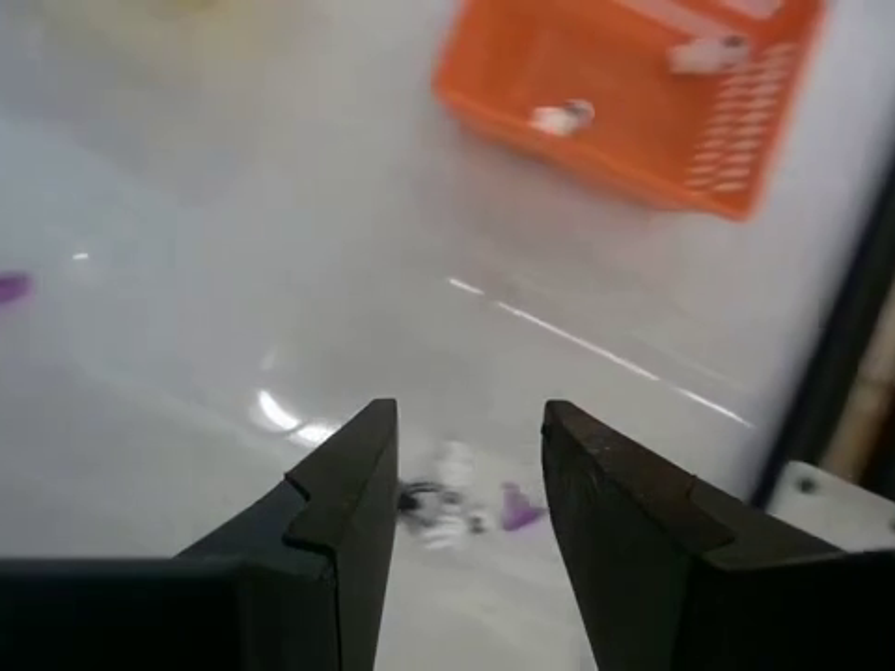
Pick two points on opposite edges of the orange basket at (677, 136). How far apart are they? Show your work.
Real span ≈ 15.1 cm
Edge pixels: (452, 109), (791, 109)
Span in the image = 791 − 452 = 339 px
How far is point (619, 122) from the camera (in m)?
0.317
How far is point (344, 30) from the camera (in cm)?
31.0
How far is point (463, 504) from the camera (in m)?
0.311
